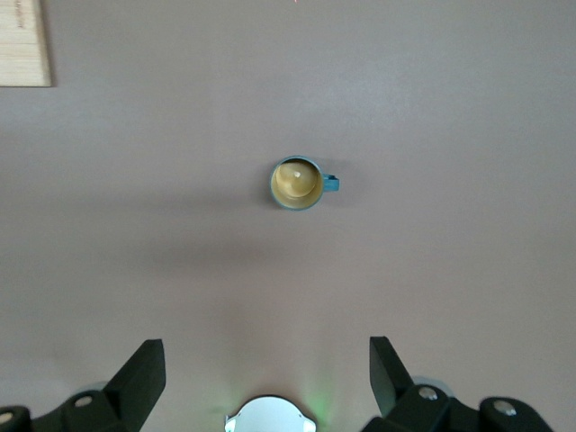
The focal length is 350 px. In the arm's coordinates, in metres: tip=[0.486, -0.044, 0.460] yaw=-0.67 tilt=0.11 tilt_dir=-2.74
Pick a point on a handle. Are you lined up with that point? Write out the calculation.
Handle: pixel (330, 182)
Spot straight below the gripper: (295, 195)
Error right in the picture ≈ 0.061 m
Error up in the picture ≈ 0.025 m
Picture right, in the arm's axes = (cos(yaw), sin(yaw)) = (cos(-0.67), sin(-0.67)) = (0.784, -0.621)
Picture up, in the arm's axes = (-sin(yaw), cos(yaw)) = (0.621, 0.784)
Move = error right × picture right + error up × picture up = 0.061 × (0.784, -0.621) + 0.025 × (0.621, 0.784) = (0.063, -0.018) m
Goal = tip + move = (0.486, -0.044) + (0.063, -0.018) = (0.549, -0.062) m
Length of the move = √(0.063² + (-0.018)²) = 0.066 m
Lined up (within 0.02 m)? 0.066 ≥ 0.02, so no
